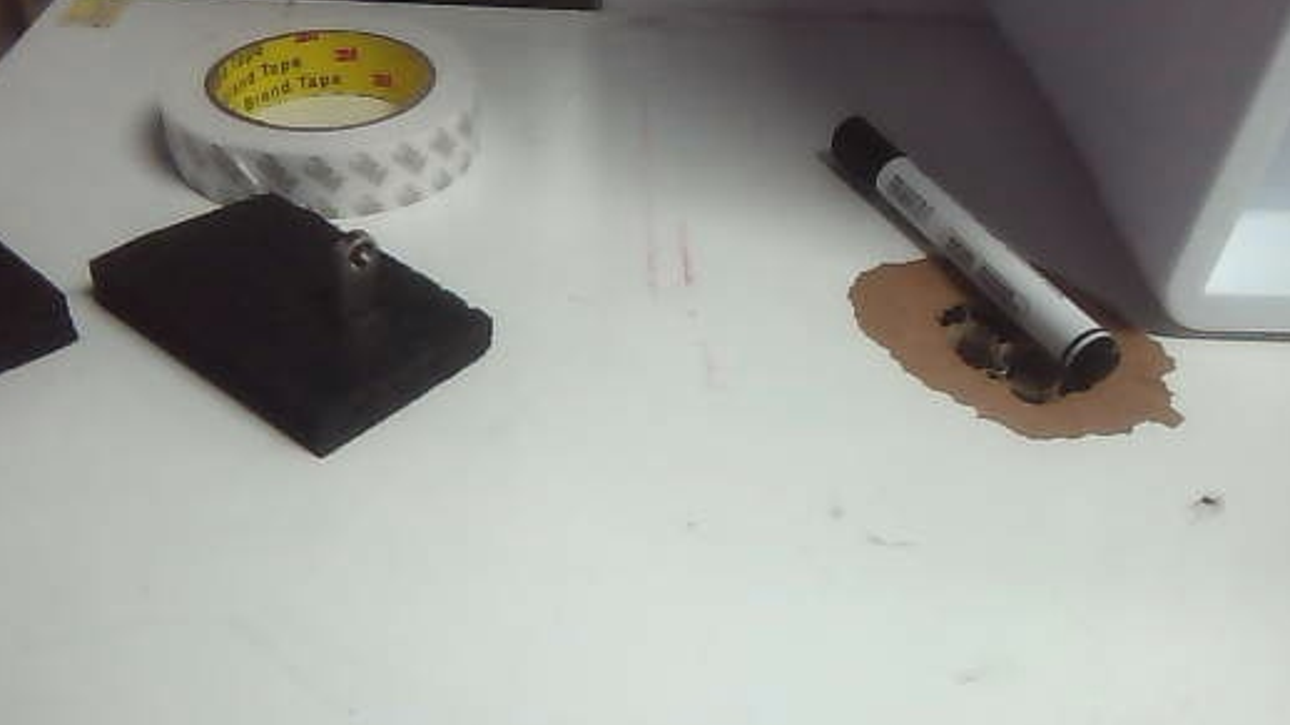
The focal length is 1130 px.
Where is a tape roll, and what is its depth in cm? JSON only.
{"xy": [290, 100], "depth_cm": 45.8}
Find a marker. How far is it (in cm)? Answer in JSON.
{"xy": [1049, 315], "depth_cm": 34.7}
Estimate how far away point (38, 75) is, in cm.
47.0
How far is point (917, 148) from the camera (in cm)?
43.9
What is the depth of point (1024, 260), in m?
0.385
